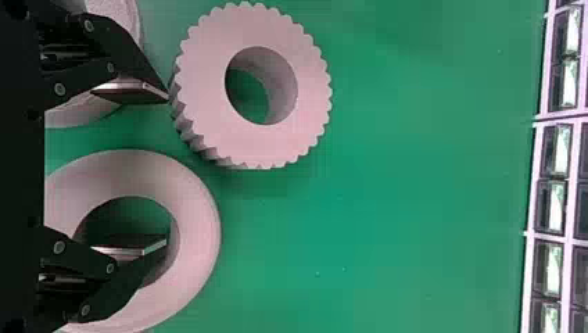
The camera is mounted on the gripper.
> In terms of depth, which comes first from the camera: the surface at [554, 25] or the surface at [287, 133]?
surface at [287, 133]
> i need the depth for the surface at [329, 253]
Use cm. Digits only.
27.1
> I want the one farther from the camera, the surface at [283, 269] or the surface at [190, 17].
surface at [283, 269]
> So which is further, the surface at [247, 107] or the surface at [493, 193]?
surface at [493, 193]
